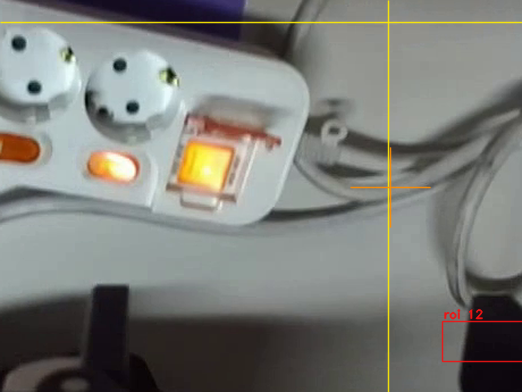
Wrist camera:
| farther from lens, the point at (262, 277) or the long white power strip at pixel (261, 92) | the point at (262, 277) |
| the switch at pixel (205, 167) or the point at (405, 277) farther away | the point at (405, 277) |
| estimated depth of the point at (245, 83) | 34 cm |
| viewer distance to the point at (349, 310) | 45 cm |
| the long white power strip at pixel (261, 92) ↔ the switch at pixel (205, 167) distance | 4 cm |
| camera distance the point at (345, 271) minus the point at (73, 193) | 10 cm |
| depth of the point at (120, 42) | 32 cm |
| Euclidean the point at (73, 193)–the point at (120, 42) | 7 cm |
